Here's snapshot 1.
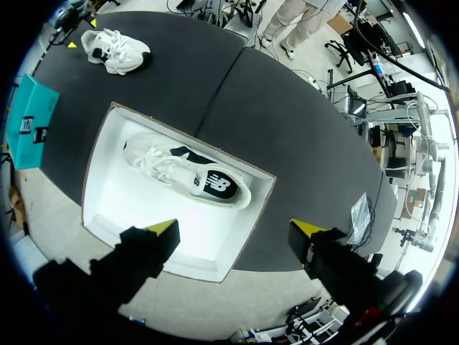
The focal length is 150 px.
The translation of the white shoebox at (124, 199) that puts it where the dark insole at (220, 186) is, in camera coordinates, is 253 mm to the right, 39 mm up and 23 mm forward.
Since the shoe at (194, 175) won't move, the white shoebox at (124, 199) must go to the right in the image to meet it.
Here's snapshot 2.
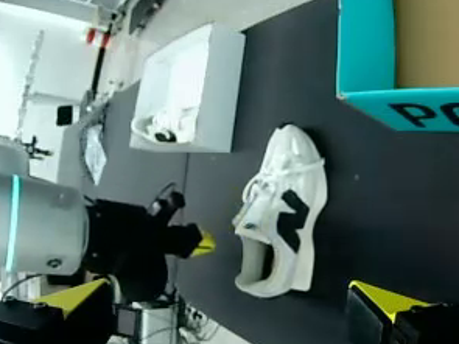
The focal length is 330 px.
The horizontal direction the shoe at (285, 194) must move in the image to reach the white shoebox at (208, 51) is left.
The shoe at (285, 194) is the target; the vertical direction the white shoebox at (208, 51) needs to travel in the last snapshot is down.
